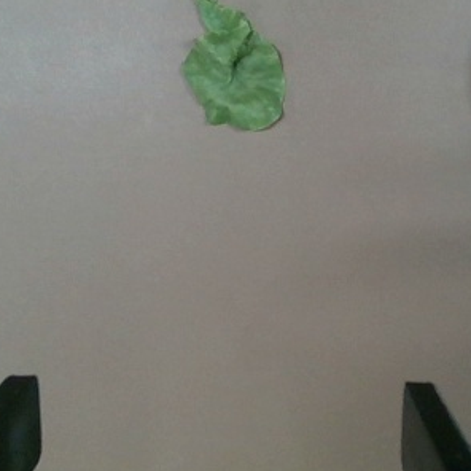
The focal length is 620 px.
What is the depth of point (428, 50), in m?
0.62
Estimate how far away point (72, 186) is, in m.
0.65
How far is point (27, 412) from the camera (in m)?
0.15
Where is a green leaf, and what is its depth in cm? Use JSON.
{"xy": [233, 69], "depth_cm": 62.2}
